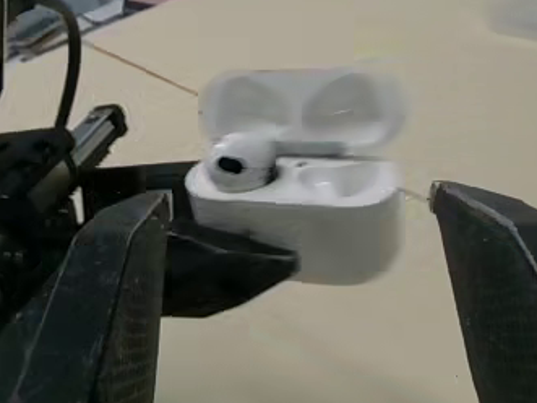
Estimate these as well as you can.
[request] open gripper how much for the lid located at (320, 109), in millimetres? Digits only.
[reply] 20
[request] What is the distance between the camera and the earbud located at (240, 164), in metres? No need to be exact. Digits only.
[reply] 0.15
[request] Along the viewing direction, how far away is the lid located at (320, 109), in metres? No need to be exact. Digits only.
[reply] 0.15
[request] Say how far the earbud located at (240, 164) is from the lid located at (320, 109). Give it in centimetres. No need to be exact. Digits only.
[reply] 2
